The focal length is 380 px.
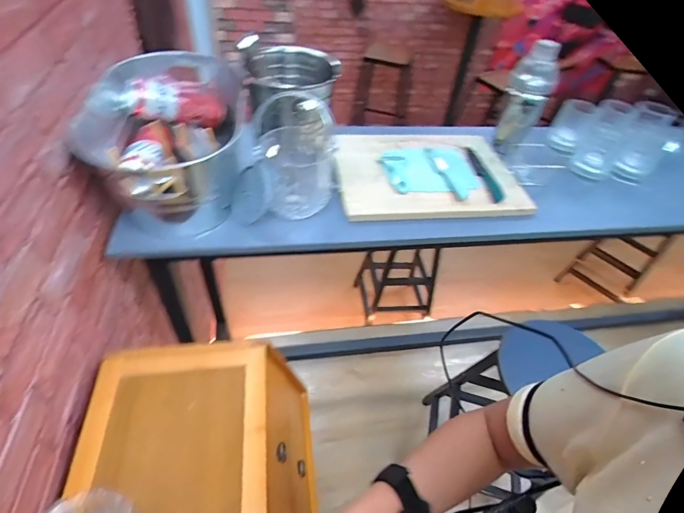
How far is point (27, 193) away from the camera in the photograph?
422mm

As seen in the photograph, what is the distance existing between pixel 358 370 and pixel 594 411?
1.26 metres

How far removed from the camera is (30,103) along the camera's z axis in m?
0.43

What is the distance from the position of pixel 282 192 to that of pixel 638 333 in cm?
149.2

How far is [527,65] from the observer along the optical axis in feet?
2.52

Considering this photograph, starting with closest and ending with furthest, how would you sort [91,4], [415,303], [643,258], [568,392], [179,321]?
[568,392] < [91,4] < [179,321] < [415,303] < [643,258]

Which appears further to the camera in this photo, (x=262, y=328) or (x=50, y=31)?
(x=262, y=328)

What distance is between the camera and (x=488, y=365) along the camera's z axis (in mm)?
957

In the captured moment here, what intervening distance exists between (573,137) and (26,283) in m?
1.07

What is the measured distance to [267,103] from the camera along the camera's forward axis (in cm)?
62.7

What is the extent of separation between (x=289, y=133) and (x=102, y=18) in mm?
360

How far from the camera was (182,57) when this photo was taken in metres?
0.66

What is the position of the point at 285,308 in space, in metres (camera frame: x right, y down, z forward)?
(-0.271, 0.247, 1.803)

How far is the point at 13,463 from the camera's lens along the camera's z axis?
1.240 ft

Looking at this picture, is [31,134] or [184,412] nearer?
[31,134]

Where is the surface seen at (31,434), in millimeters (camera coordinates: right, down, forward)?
(-336, 192, 407)

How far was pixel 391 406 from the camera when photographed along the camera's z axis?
136.1 centimetres

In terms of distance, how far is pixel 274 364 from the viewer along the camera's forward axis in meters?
0.61

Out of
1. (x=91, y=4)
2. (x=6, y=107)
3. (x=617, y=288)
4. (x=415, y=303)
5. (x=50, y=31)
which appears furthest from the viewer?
(x=617, y=288)

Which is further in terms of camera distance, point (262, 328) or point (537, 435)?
point (262, 328)

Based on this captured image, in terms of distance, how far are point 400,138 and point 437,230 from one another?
0.941 ft

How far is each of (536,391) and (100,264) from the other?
61.1cm

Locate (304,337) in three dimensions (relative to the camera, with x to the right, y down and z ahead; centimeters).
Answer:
(-15.7, 33.9, 156.4)
